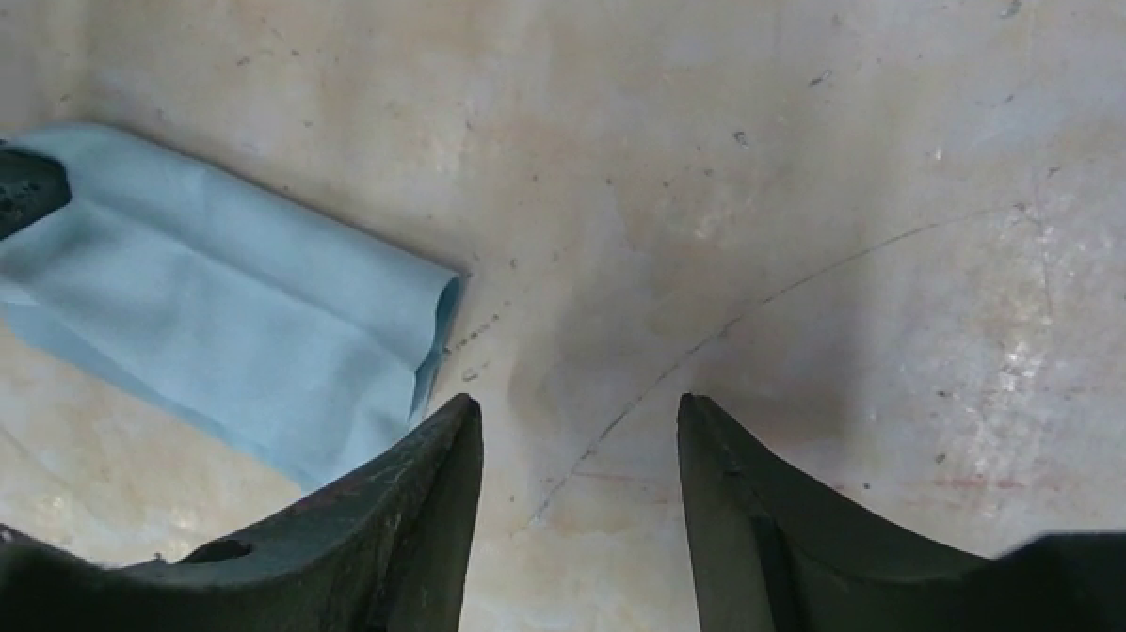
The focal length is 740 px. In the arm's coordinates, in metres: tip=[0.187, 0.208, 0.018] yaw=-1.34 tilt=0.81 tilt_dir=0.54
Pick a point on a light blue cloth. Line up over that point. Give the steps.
Light blue cloth: at (260, 320)
Spot straight below the gripper: (598, 398)
Error right in the image ≈ -0.087 m
Error up in the image ≈ 0.012 m
Image right, in the arm's axes = (cos(yaw), sin(yaw)) = (cos(-1.34), sin(-1.34)) = (0.229, -0.973)
Image up, in the arm's axes = (-sin(yaw), cos(yaw)) = (0.973, 0.229)
Move = error right * image right + error up * image up = -0.087 * (0.229, -0.973) + 0.012 * (0.973, 0.229) = (-0.008, 0.087) m
New position = tip + move = (0.187, 0.208) + (-0.008, 0.087) = (0.179, 0.295) m
Length of the move = sqrt((-0.008)^2 + 0.087^2) = 0.087 m
Lined up to begin with (within 0.02 m)? 0.087 >= 0.02, so no
